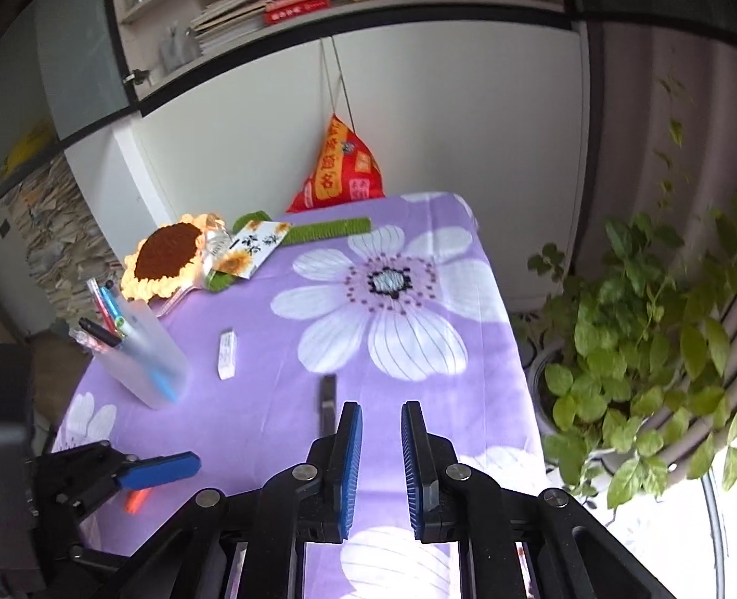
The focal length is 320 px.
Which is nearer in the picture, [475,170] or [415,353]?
[415,353]

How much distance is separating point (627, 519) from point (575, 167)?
0.836 m

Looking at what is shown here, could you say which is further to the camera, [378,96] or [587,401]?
[378,96]

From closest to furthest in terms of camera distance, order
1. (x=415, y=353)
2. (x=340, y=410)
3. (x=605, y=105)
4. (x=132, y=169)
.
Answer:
(x=340, y=410) → (x=415, y=353) → (x=605, y=105) → (x=132, y=169)

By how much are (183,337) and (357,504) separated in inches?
11.72

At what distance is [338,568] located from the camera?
14.9 centimetres

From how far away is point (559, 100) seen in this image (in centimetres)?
51.3

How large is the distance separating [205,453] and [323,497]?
222 millimetres

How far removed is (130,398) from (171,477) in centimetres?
21.1

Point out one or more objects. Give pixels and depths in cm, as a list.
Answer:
- potted plant (645, 336): 32.1 cm
- card (250, 253): 41.1 cm
- eraser (228, 354): 30.0 cm
- cup (149, 357): 24.2 cm
- crocheted sunflower (167, 261): 40.7 cm
- red bag (342, 173): 53.8 cm

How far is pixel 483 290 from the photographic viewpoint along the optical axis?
1.008 feet

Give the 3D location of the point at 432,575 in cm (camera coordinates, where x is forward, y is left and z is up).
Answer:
(13.5, -3.7, -16.3)

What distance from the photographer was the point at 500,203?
0.709 m

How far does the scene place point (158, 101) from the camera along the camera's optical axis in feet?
1.800

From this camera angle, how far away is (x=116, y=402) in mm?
294

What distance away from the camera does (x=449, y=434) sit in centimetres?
20.6

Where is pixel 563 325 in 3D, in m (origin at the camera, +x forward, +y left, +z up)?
(0.494, -0.346, -0.039)

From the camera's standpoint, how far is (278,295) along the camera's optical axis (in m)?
0.370
